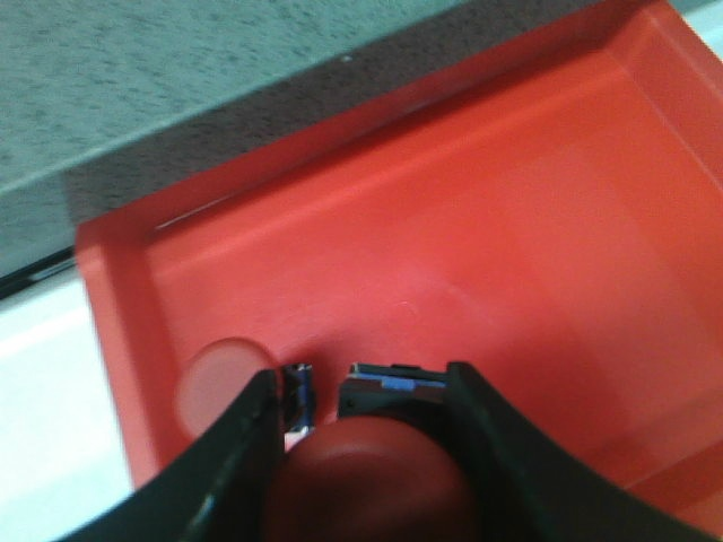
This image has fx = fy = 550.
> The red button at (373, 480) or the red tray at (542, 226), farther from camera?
The red tray.
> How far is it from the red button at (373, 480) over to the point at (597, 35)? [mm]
About 310 mm.
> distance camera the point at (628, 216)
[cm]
About 28.6 cm.
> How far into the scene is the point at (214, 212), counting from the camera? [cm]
About 31.6 cm.
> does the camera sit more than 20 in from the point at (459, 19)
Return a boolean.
False
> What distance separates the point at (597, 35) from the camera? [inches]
About 12.5 in.
